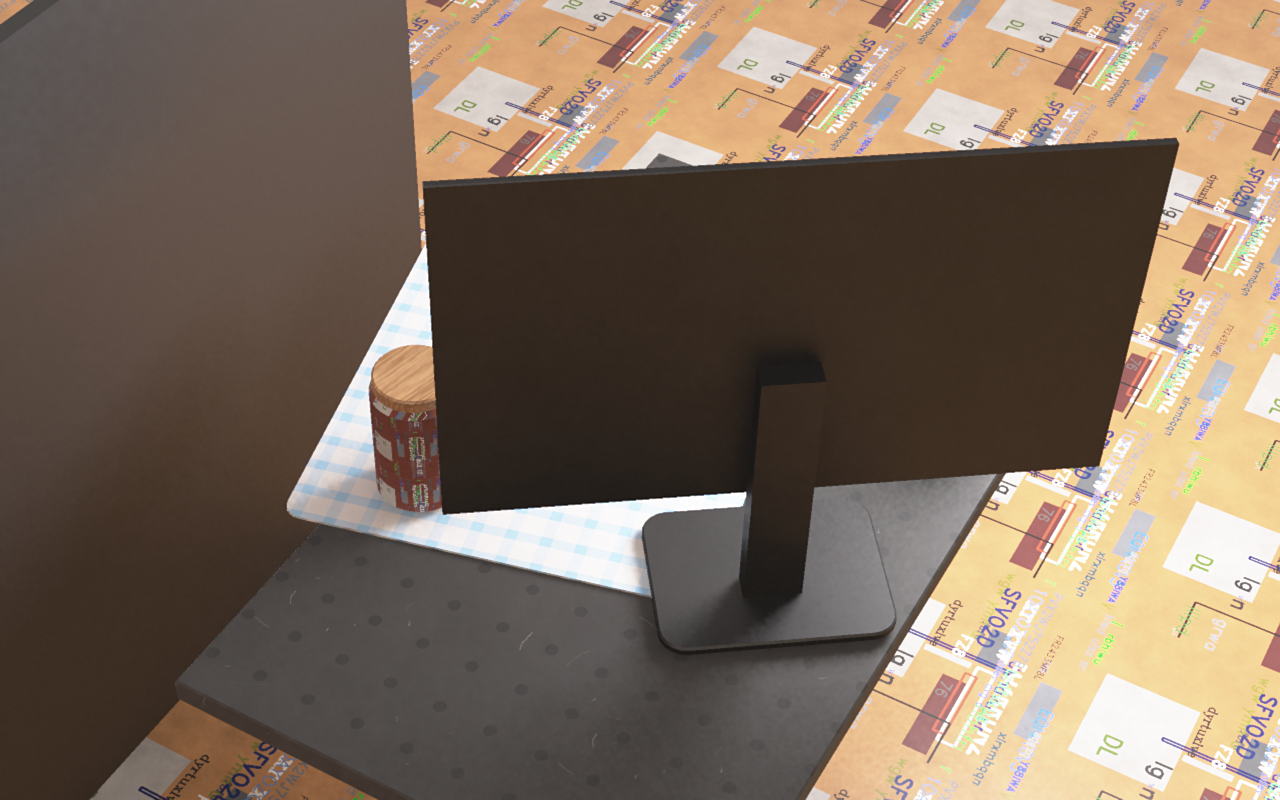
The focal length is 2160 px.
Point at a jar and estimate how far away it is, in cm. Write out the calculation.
Location: (405, 428)
Edges: (398, 347), (408, 510)
Span in pixels = sqrt((408 - 398)^2 + (510 - 347)^2) = 163 px
Actual span: about 15.9 cm
Depth = focal length * actual span / span in pixels = 2160 * 15.9 / 163 = 210.7 cm
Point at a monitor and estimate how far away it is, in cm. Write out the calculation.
Location: (782, 353)
Edges: (437, 424), (1119, 385)
Span in pixels = sqrt((1119 - 437)^2 + (424 - 385)^2) = 683 px
Actual span: about 59.2 cm
Depth = focal length * actual span / span in pixels = 2160 * 59.2 / 683 = 187.2 cm
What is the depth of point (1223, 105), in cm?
360.3
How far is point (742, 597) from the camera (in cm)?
197.7
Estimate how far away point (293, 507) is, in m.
2.058
